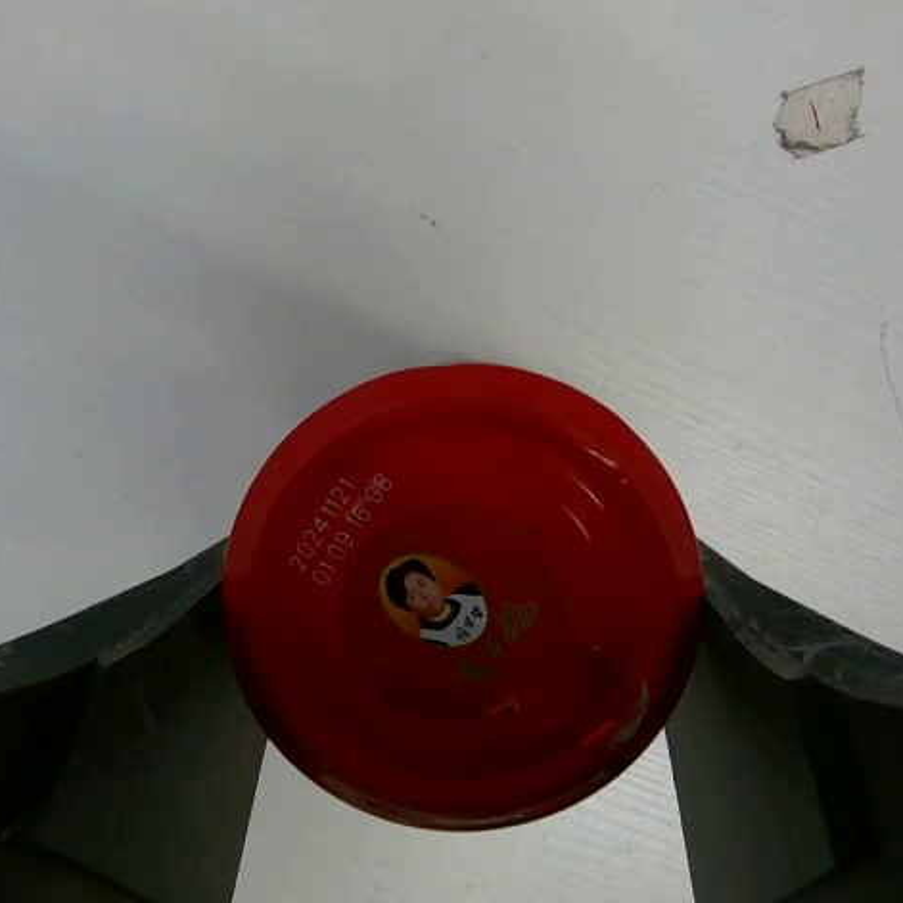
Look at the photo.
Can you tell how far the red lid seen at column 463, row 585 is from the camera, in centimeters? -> 10.8
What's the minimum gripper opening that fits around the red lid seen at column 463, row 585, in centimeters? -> 6.7
